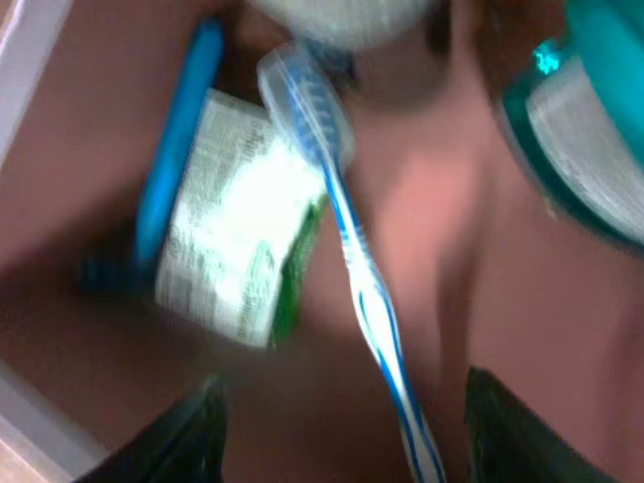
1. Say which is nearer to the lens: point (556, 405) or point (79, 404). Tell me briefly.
Point (79, 404), by the look of it.
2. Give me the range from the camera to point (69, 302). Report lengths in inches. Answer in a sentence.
It's roughly 7.1 inches from the lens.
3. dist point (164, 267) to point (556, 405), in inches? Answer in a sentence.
The distance is about 6.5 inches.
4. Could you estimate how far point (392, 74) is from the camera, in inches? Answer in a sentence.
The camera is 4.9 inches from point (392, 74).
